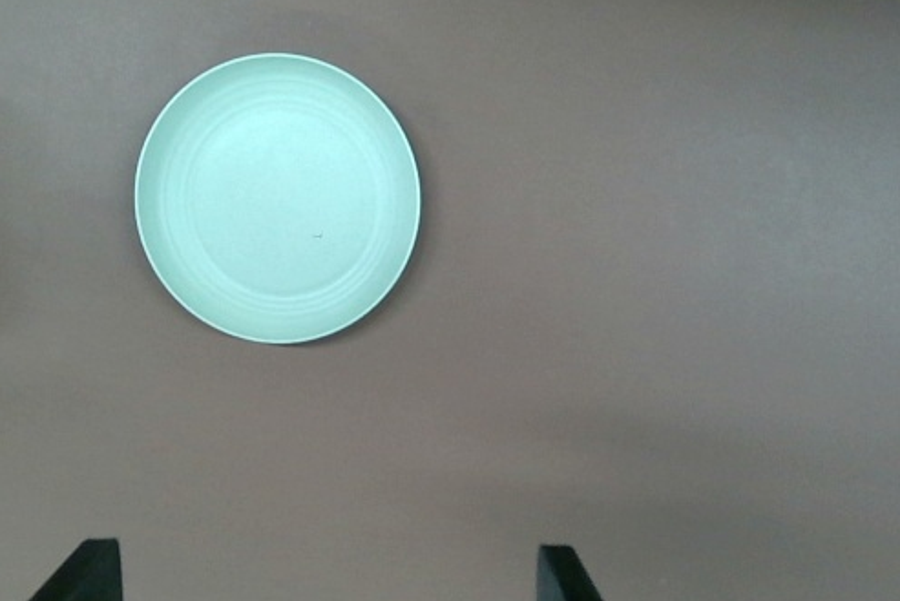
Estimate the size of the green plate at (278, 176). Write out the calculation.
Physical span ≈ 23.1 cm
Edge pixels: (277, 53), (277, 342)
Span in the image = 342 - 53 = 289 px
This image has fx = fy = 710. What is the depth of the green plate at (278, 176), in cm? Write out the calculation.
Distance = focal length · physical span / span in the image = 710 · 23.1 / 289 = 56.8 cm
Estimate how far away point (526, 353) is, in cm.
59.2
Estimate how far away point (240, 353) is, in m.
0.600
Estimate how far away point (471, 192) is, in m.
0.579
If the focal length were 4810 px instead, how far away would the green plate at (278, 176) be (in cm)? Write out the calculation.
Distance = focal length · physical span / span in the image = 4810 · 23.1 / 289 = 384.5 cm
